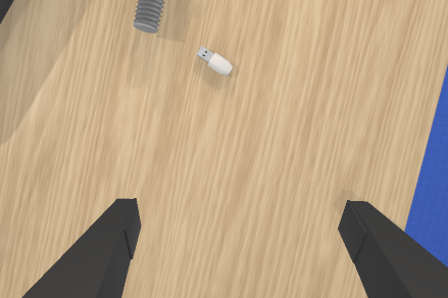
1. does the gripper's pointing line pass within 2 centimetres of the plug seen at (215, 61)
yes
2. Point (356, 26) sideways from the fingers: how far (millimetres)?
right 110 millimetres
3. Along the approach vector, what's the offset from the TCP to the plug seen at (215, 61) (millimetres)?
157 millimetres
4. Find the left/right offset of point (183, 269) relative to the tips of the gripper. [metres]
left 0.034 metres
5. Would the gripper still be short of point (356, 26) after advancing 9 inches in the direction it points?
no
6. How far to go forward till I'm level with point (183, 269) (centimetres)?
8.0 centimetres
